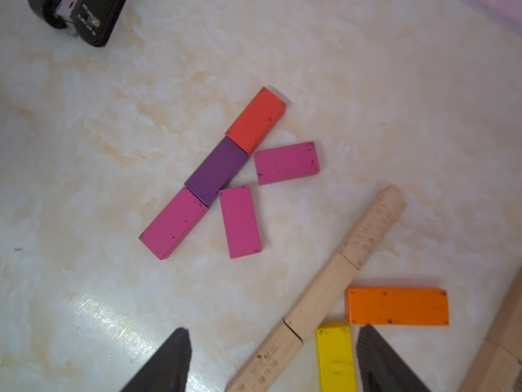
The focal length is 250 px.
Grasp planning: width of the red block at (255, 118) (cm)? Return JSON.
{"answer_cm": 3.2}
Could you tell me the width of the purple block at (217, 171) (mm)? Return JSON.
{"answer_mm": 31}
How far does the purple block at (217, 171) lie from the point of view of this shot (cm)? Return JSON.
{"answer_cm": 23.3}
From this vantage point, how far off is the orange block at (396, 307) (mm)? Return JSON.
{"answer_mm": 218}
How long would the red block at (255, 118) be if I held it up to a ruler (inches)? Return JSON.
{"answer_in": 2.4}
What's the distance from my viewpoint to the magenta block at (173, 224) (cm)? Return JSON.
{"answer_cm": 22.5}
